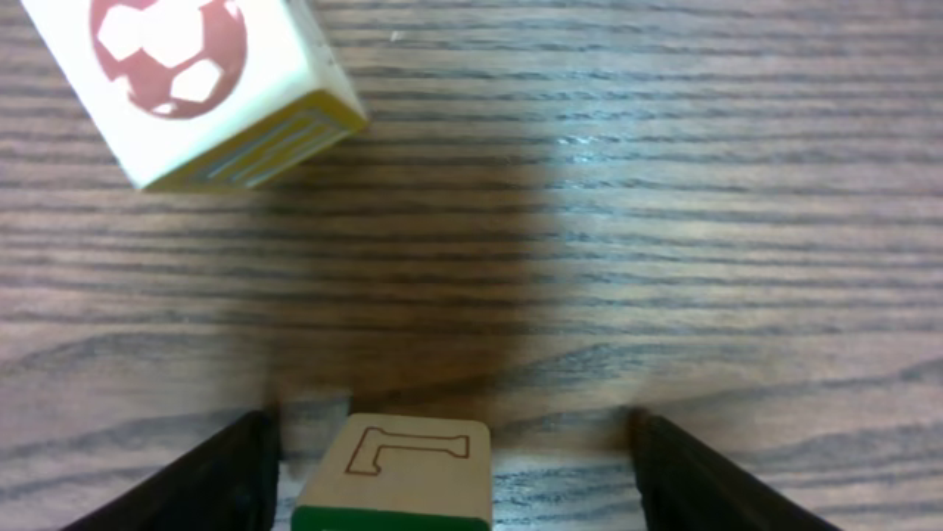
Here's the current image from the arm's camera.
Input: Should I advise someone starting from the soccer-ball cube at pixel (171, 43) to search to the right in the image for the cropped cube at pixel (401, 478)? Answer in JSON.
Output: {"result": "yes"}
Input: Seen from the camera, in which direction would pushing the soccer-ball cube at pixel (171, 43) sideways never bring it nearer to the cropped cube at pixel (401, 478): right or left? Answer in JSON.
Output: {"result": "left"}
Input: Treating the image as a 2D array with row 0 at the bottom, is the cropped cube at pixel (401, 478) in a higher-numbered row than the soccer-ball cube at pixel (171, 43)? Answer in JSON.
Output: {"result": "no"}
Input: Plotting raw top-origin pixel (x, y) centers on a standard y-up chart, which point sits nearer the chart's bottom, the soccer-ball cube at pixel (171, 43) or the cropped cube at pixel (401, 478)? Answer in JSON.
Output: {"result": "the soccer-ball cube"}
